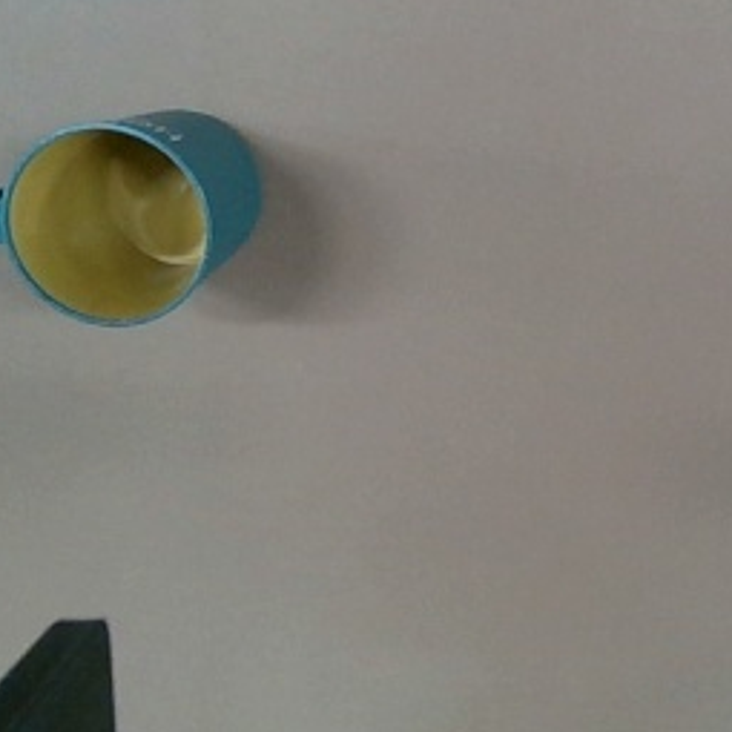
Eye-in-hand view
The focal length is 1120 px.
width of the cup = 10.9 cm
